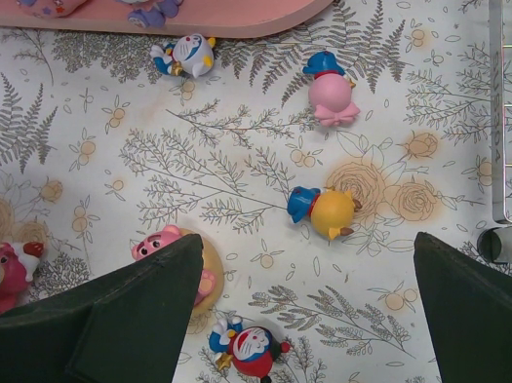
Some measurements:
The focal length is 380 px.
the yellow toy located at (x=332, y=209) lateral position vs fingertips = 14 millimetres to the right
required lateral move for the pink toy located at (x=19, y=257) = left
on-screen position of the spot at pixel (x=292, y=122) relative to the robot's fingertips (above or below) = above
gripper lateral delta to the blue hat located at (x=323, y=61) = 9 millimetres to the right
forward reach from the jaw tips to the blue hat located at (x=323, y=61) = 156 millimetres
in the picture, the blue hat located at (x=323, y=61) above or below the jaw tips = above
